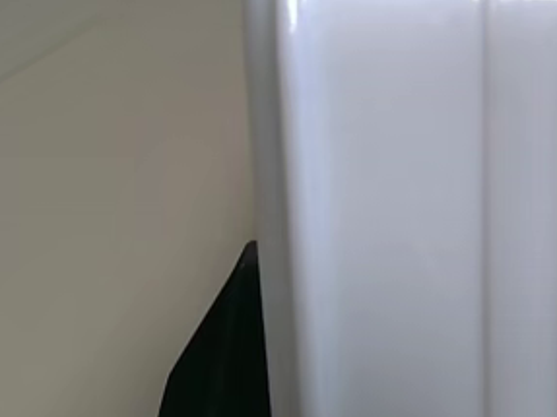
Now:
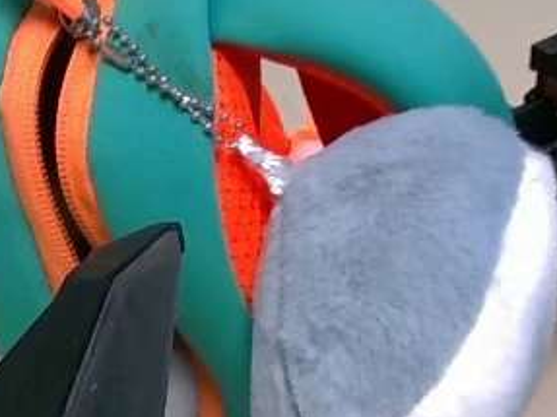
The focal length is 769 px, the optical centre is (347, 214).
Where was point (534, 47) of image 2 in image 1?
out of view
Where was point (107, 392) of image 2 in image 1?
on the gripper
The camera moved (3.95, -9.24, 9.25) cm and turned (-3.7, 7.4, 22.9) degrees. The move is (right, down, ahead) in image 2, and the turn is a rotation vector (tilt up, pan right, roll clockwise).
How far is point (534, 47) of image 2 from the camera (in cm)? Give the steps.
In image 1: out of view, so can't triangulate
Estimated depth ~ 26.3 cm
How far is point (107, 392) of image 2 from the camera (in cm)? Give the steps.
In image 1: it moves with the camera, so can't triangulate
Estimated depth ~ 9.0 cm
